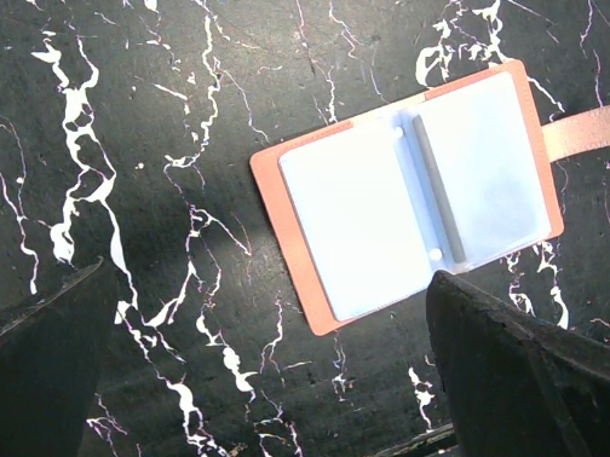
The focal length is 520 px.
the point at [361, 97] camera range	11 inches
distance from camera to the point at [608, 301]	13 inches
camera depth of the point at [103, 98]	10 inches
sensor-to-point at [265, 312] distance	11 inches
distance from camera to the point at [72, 71]	10 inches
the point at [102, 242] distance to camera	11 inches
the point at [200, 294] depth (from camera)	11 inches
